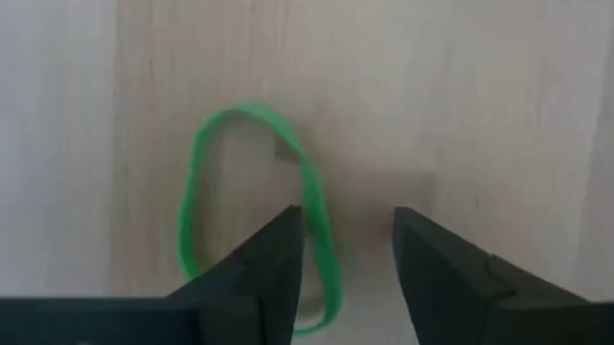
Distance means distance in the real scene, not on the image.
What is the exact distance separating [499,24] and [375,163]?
5.2cm

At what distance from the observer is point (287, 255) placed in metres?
0.088

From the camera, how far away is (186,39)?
10.2cm

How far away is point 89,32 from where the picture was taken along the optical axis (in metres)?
0.101

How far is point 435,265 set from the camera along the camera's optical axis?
0.257ft

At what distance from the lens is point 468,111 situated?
0.347ft

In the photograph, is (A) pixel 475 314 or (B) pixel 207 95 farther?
(B) pixel 207 95

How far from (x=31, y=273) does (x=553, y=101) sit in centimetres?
15.8

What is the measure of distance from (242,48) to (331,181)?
44mm

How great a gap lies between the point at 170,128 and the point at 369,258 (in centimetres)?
6.8

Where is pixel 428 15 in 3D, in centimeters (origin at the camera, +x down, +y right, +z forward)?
(-4.4, 3.4, 10.3)

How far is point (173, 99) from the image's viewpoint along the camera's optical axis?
10.3 cm

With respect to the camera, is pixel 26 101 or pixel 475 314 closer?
pixel 475 314

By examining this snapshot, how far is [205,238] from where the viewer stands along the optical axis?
0.107 m

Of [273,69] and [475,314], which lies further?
[273,69]

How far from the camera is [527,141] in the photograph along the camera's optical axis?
0.107 m

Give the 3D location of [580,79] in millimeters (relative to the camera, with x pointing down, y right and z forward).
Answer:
(-27, 79, 106)

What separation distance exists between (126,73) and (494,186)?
0.358ft

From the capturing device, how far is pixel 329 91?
10.4 centimetres

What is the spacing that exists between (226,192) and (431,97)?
64 millimetres

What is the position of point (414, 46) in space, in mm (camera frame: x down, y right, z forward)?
(-35, 30, 104)
